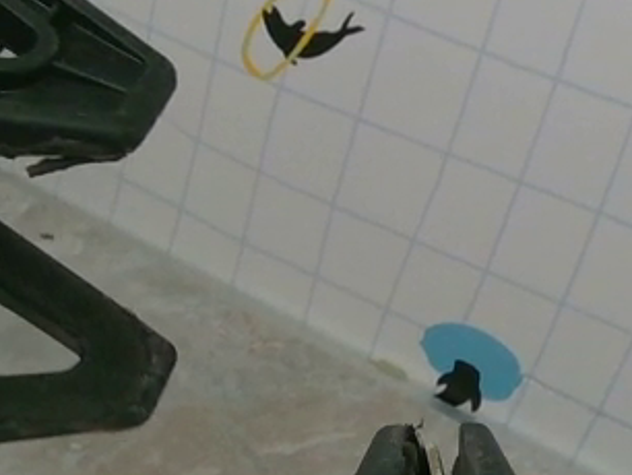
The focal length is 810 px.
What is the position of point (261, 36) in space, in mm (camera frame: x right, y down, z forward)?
(-45, -170, 682)

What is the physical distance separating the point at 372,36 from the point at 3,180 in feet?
1.366

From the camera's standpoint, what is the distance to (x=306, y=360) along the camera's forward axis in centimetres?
67.7

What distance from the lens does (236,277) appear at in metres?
0.773

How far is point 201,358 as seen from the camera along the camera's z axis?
652 mm

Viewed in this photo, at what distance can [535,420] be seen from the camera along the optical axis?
663mm

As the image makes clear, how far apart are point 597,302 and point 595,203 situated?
0.259 feet

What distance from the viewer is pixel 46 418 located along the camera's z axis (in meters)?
0.137

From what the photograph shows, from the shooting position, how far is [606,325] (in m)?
0.607

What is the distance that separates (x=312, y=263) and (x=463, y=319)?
144 millimetres

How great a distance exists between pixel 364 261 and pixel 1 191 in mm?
368

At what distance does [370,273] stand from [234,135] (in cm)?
17.2

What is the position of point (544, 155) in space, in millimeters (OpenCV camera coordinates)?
(172, -61, 591)

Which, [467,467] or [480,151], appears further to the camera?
[480,151]

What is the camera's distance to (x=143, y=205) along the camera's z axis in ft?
2.637

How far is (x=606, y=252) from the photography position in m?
0.590

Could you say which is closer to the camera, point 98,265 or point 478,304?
point 478,304

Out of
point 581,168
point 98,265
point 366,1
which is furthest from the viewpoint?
point 98,265

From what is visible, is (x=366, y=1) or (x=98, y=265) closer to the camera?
(x=366, y=1)

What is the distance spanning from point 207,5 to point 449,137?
243mm

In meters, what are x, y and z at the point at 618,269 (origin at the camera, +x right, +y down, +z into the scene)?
(0.227, 0.025, 0.589)

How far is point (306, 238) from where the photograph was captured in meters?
0.721

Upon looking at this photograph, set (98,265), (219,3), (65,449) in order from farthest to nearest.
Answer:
(98,265), (219,3), (65,449)
